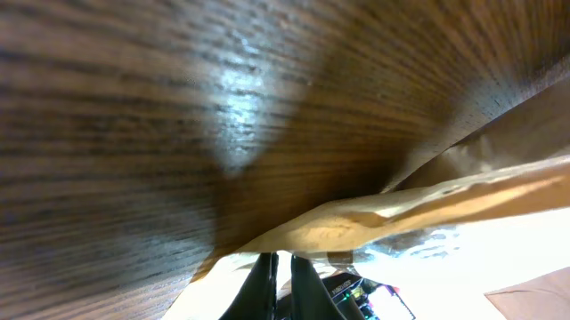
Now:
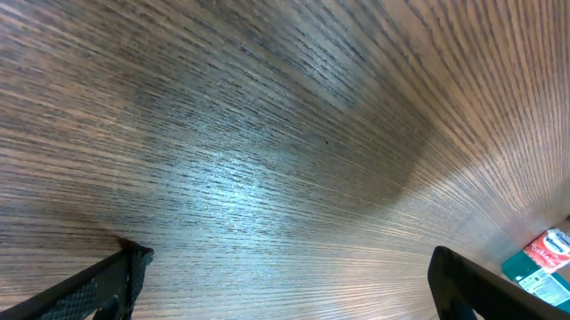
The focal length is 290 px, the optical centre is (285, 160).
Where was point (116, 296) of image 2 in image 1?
on the gripper
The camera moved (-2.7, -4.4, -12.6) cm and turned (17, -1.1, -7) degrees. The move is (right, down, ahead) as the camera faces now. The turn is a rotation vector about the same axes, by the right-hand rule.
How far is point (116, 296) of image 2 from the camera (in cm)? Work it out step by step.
Same point in image 1: it moves with the camera, so can't triangulate
Depth ≈ 8.3 cm
